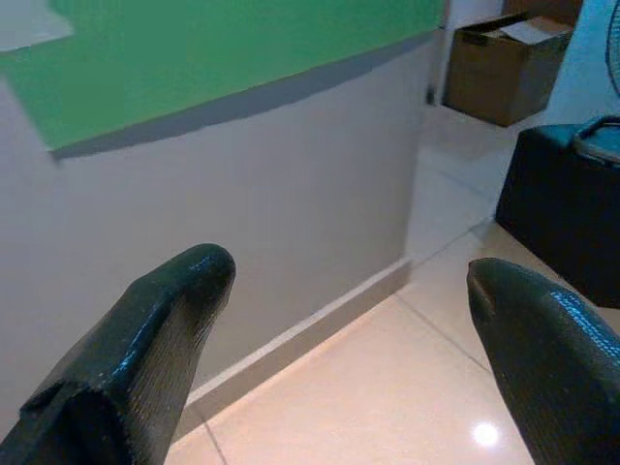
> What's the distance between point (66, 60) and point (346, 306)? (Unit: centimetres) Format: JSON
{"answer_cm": 71.3}
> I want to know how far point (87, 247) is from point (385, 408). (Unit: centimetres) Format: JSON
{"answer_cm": 64.0}
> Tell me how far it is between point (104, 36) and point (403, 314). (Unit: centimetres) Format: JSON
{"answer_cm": 82.6}
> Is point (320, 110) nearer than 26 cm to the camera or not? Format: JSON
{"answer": false}
